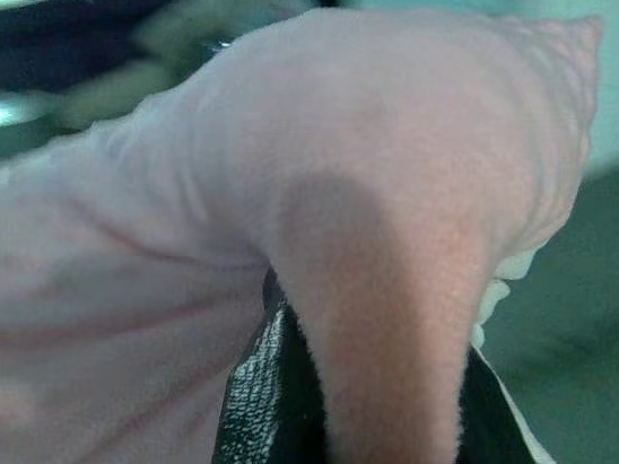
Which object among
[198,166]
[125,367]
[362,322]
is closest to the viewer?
[362,322]

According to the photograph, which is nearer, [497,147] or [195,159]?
[497,147]

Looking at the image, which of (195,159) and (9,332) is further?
(9,332)

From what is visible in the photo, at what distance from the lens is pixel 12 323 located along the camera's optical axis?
0.120 meters

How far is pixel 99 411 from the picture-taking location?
10.8 centimetres

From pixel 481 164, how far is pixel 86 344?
0.102 m

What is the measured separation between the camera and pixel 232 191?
77 millimetres

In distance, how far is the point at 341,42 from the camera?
2.73 inches

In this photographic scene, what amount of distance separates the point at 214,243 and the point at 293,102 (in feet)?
0.154

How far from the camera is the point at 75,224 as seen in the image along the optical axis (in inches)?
4.88

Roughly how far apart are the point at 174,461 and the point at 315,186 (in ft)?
0.254

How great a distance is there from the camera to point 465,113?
68 mm

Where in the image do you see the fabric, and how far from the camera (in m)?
(398, 248), 0.056 m

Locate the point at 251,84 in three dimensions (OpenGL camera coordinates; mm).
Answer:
(-9, 24, -75)

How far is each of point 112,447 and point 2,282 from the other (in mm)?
56

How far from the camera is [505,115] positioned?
0.074m

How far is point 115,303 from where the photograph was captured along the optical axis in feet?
0.381

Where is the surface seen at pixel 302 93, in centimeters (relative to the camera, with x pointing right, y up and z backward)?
(-0.1, 2.0, -6.8)
